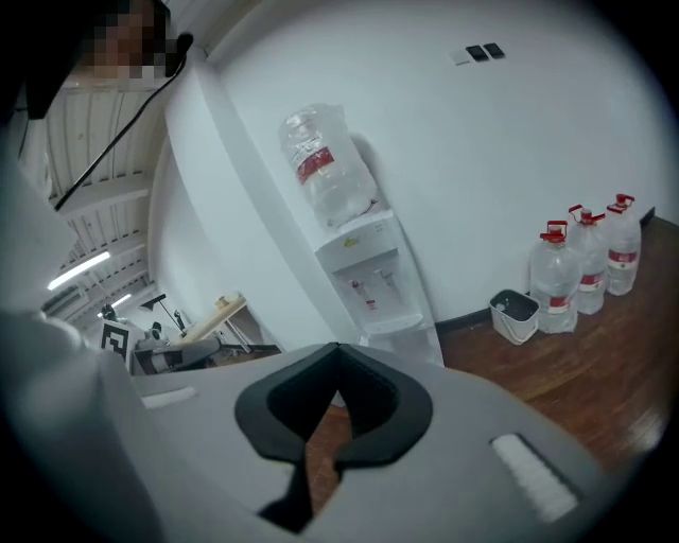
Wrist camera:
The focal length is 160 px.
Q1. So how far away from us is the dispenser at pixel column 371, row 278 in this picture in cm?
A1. 56.8 cm

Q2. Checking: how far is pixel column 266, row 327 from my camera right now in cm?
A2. 106.8 cm

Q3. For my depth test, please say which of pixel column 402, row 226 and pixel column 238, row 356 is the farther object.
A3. pixel column 238, row 356

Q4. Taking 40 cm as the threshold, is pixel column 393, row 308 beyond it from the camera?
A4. yes

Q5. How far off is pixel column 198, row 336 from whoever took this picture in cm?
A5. 89.9 cm

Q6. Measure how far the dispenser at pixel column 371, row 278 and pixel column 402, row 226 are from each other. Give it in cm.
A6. 35.4 cm

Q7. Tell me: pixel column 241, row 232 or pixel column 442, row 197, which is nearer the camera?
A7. pixel column 442, row 197

